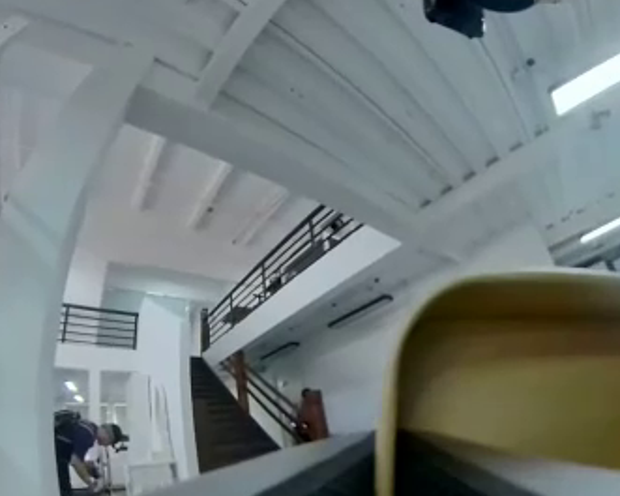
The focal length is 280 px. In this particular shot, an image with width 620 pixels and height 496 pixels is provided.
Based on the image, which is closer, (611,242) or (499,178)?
(499,178)

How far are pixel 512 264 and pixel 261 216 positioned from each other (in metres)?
5.189

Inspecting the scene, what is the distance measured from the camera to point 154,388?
3.025m

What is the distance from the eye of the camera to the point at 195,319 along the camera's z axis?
6514mm

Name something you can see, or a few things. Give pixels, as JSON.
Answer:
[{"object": "container", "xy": [557, 379]}]

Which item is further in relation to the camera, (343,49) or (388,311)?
(388,311)

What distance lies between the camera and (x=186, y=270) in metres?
6.379

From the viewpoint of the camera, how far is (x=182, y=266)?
6356mm

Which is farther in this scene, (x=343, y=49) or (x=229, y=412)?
(x=229, y=412)

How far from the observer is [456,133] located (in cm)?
182.2

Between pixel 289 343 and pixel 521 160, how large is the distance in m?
4.125

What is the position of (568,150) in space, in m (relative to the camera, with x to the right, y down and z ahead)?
(2.207, -0.983, 1.847)

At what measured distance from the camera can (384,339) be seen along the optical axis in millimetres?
3679

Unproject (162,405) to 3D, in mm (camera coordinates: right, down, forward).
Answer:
(-1601, 1541, 2596)

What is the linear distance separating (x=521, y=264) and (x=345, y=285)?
79.96 inches

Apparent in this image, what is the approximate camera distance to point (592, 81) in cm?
95.4

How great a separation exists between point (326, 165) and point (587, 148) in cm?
242.2

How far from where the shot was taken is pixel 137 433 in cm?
317.7
